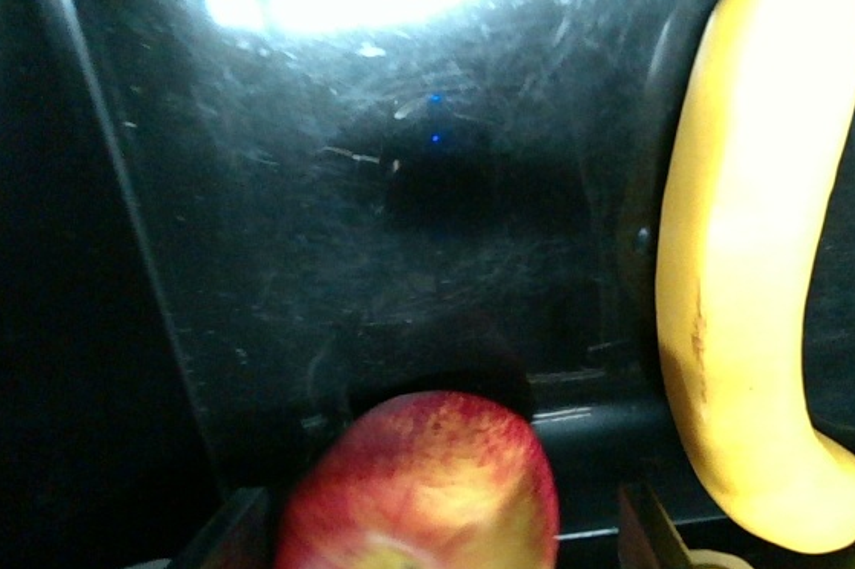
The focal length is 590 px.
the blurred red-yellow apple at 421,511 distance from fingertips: 2.7 cm
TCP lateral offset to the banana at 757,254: right: 8.1 cm
